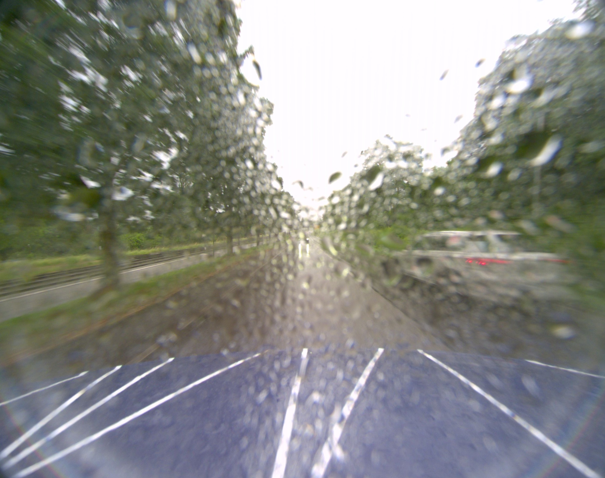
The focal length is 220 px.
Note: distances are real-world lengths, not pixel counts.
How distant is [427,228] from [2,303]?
30556mm

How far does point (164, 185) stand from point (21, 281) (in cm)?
1918

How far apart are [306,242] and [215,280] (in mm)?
32043

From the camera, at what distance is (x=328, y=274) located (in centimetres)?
928

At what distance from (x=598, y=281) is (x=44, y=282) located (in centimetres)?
2587

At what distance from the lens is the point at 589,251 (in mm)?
2808

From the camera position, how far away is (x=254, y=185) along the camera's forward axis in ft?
46.7

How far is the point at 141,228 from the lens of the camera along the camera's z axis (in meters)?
8.56

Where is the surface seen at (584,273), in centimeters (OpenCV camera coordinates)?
(335, 41, 260)

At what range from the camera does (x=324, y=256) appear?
1667 cm

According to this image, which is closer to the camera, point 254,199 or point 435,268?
point 435,268

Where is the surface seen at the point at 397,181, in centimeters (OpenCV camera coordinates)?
(1430, -866, 3318)

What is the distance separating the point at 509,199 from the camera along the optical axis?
55.4ft

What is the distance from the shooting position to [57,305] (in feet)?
35.4

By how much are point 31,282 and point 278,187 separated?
21.2 metres

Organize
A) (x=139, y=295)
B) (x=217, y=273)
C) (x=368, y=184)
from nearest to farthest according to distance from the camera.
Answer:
(x=139, y=295) → (x=217, y=273) → (x=368, y=184)

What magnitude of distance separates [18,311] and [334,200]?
7046cm

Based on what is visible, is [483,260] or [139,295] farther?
[139,295]

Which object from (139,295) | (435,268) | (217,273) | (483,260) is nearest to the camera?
(483,260)

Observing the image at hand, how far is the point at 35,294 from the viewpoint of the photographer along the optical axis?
12274mm

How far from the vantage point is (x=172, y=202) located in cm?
863

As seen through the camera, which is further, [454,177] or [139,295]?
[454,177]

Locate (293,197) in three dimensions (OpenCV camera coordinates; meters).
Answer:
(-2.51, -11.81, 63.58)
